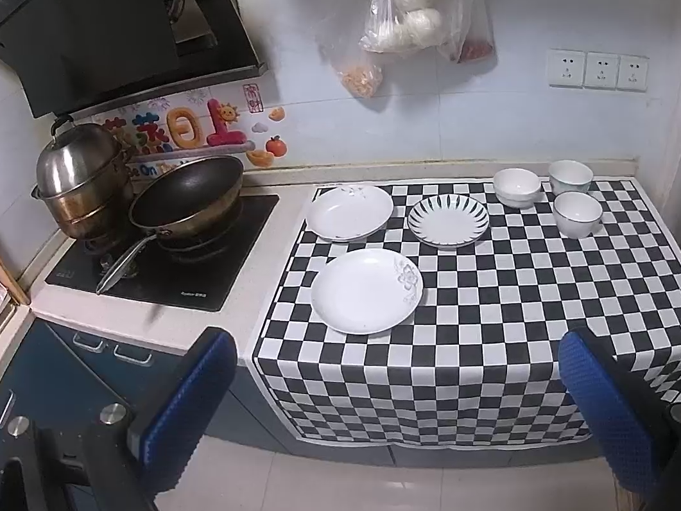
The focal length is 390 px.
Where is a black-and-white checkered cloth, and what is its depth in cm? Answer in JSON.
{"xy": [521, 323], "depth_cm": 68.8}
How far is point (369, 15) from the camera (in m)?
0.754
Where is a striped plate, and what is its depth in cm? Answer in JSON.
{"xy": [447, 221], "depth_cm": 94.2}
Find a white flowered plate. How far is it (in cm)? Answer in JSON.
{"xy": [366, 289], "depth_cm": 79.9}
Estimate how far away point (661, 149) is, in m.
0.941
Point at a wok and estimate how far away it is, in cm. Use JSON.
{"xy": [187, 202], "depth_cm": 99.5}
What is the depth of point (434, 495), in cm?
109.1
